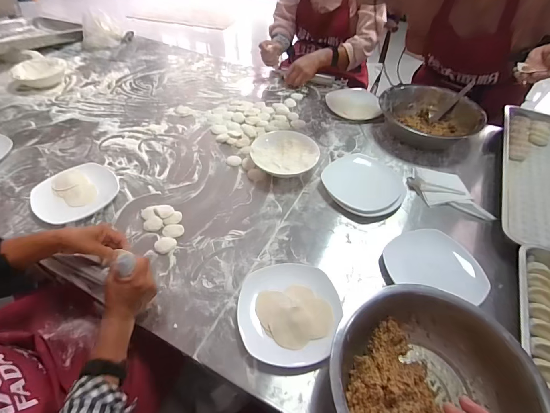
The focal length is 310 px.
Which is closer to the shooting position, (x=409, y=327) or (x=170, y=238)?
(x=409, y=327)

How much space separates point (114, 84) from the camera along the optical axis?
43.68 inches

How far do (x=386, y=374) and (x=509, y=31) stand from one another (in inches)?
37.73

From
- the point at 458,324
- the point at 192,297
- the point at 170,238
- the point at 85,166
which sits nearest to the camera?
the point at 458,324

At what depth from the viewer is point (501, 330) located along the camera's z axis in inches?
18.38

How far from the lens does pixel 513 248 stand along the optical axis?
620mm

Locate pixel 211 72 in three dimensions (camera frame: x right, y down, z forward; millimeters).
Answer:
(-245, -514, 1186)

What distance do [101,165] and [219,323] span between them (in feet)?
1.77

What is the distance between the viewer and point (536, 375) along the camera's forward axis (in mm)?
428

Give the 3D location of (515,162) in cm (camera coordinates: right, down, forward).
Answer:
(63.1, -11.6, 81.2)

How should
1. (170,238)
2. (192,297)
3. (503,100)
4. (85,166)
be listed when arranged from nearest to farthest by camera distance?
(192,297), (170,238), (85,166), (503,100)

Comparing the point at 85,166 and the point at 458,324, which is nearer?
the point at 458,324

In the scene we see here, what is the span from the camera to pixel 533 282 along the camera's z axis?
605 millimetres

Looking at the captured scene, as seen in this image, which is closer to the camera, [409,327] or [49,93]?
[409,327]

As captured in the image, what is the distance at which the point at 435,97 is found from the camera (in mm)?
964

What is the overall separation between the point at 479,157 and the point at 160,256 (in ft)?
2.90

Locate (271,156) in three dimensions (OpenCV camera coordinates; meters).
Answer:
(-0.010, -0.128, 0.800)

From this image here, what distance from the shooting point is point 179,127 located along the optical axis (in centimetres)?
93.6

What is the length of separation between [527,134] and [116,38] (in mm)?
1556

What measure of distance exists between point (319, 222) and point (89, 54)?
1219 mm

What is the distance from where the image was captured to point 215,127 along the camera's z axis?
0.94m

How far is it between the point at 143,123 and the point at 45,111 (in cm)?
33.4

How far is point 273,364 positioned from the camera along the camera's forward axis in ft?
1.62
